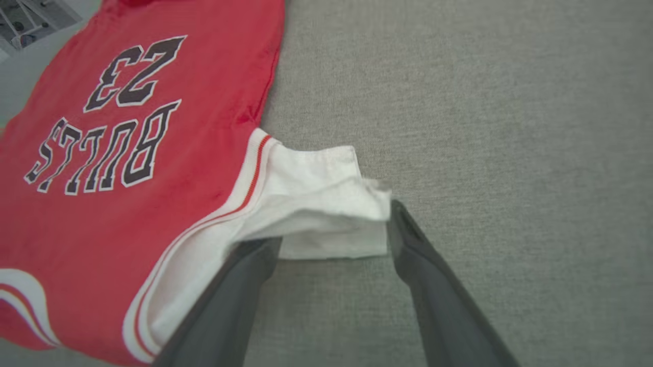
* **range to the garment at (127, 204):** 16.1 cm.
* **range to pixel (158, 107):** 19.3 cm.
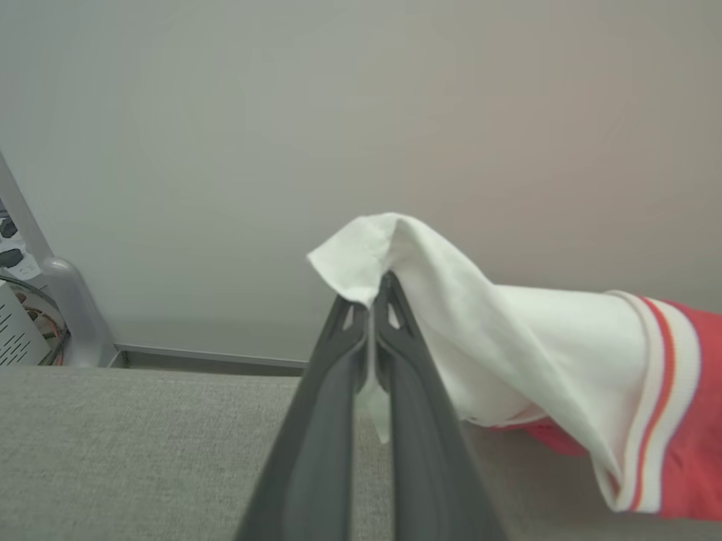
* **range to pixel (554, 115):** 27.7 cm.
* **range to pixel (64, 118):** 29.2 cm.
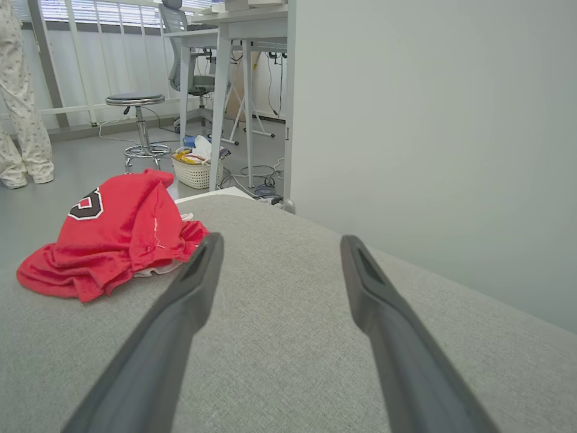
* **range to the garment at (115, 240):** 37.4 cm.
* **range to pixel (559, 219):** 46.3 cm.
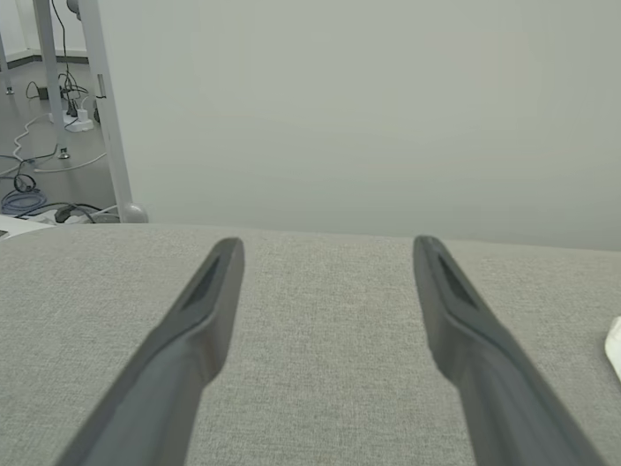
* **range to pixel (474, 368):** 7.2 cm.
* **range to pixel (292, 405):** 26.1 cm.
